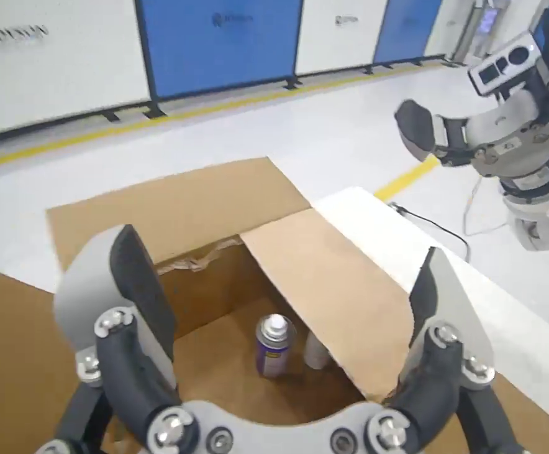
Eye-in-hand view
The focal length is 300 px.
point 338,165 vs point 546,272 closest - point 546,272
lens-to-point 9,217 distance - 139 centimeters
point 153,140 or point 71,216 nearer camera - point 71,216
point 324,86-point 344,172 closer to camera - point 344,172
